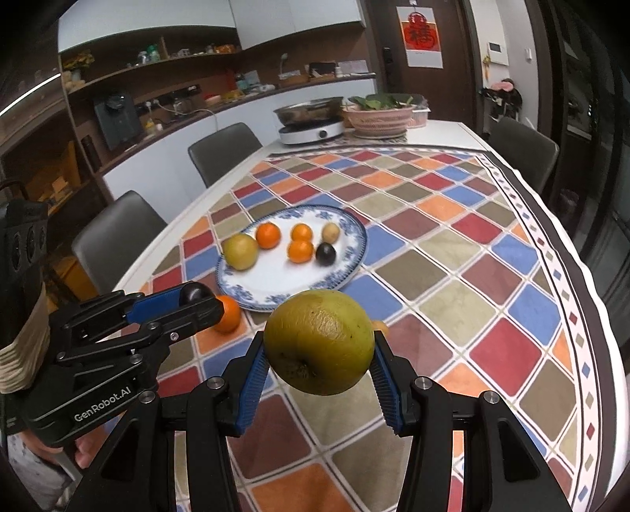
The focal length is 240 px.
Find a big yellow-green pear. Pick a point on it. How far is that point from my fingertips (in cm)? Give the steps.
Where the fingertips would meet: at (320, 338), depth ≈ 12.9 cm
Big yellow-green pear: at (319, 340), depth ≈ 8.5 cm
Forward = object depth - fingertip depth = 8.5 - 12.9 = -4.4 cm
Right of the fingertips ≈ -0.1 cm
Down from the fingertips ≈ -1.2 cm
Straight-line distance = √(forward² + right² + down²) = √((-4.4)² + (-0.1)² + (-1.2)²) = 4.6 cm
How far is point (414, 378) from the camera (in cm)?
7.6
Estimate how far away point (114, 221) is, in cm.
64.9
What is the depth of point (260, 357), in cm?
9.5
